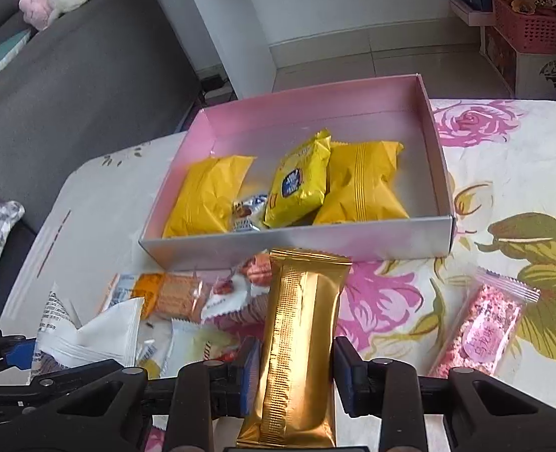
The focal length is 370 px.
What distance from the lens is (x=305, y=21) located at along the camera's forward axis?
1.097 metres

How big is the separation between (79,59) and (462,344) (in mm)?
848

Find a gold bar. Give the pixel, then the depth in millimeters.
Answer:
(299,344), 130 millimeters

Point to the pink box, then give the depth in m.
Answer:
[439, 164], 0.269 m

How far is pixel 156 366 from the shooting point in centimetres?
27.9

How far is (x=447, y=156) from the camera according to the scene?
322 millimetres

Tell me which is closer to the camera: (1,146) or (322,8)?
(1,146)

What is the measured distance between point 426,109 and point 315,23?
96.9cm

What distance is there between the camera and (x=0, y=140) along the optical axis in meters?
0.499

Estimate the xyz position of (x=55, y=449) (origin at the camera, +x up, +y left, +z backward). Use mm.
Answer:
(-38, 40, -48)

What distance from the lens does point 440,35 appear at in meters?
1.042

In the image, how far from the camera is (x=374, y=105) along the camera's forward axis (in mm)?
383

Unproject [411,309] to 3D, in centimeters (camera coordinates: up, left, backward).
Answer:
(-5.8, -9.3, -24.3)

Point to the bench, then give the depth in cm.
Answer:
(547, 185), 26.6 cm

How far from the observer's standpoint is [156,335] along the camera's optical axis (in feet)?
0.966

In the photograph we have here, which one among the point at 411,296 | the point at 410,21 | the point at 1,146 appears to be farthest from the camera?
the point at 410,21

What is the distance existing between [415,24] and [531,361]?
3.826 ft

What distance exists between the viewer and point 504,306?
0.656 feet

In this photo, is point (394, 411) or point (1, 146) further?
point (1, 146)

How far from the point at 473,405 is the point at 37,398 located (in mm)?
159
